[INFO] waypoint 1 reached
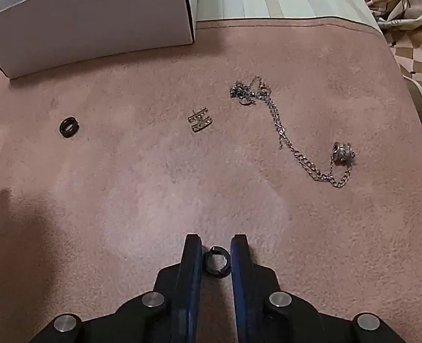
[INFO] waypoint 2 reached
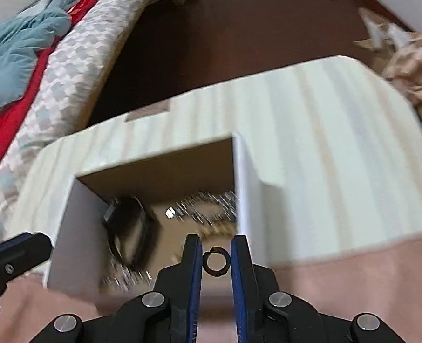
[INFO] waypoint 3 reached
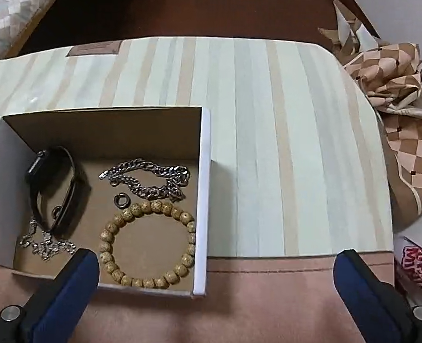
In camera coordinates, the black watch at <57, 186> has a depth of 0.232 meters.
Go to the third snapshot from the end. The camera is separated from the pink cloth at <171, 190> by 0.143 meters.
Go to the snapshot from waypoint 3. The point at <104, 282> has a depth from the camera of 0.198 meters.
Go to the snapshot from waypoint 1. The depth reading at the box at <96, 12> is 0.160 meters.
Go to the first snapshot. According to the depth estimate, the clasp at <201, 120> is 0.161 meters from the camera.
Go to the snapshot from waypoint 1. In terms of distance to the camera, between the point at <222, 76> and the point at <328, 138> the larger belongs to the point at <222, 76>.
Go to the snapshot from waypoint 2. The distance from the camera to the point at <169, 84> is 1.265 meters.
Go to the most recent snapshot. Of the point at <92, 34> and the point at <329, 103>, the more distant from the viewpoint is the point at <92, 34>.
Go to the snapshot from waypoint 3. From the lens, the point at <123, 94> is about 0.280 meters away.
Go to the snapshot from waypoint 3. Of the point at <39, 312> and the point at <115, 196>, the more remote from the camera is the point at <115, 196>.
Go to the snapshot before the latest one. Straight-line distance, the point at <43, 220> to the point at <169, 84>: 1.024 meters.
